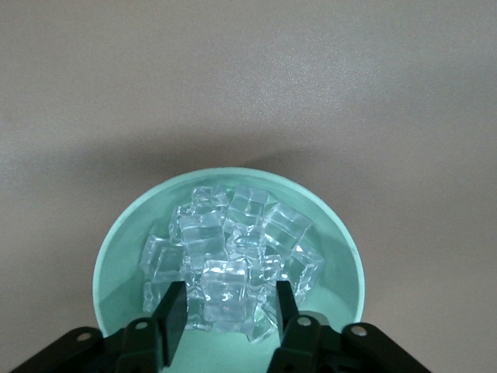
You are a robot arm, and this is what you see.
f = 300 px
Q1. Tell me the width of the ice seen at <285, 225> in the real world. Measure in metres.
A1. The ice seen at <285, 225> has a width of 0.023m.

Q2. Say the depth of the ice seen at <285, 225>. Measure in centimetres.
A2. From where the picture was taken, the ice seen at <285, 225> is about 16.8cm away.

